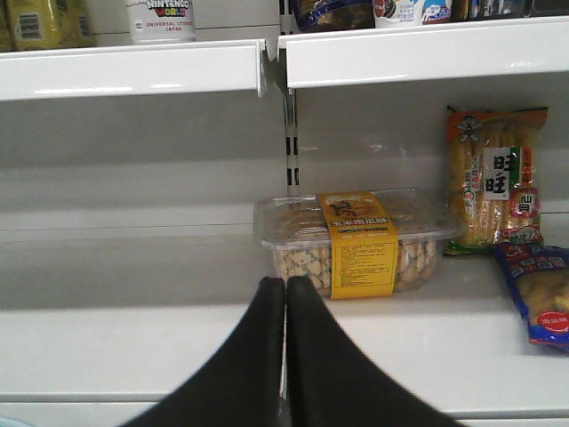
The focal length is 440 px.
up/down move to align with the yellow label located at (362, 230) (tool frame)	Down: 13.5 centimetres.
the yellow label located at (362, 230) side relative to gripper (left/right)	Right.
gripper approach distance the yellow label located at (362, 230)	33.8 centimetres.
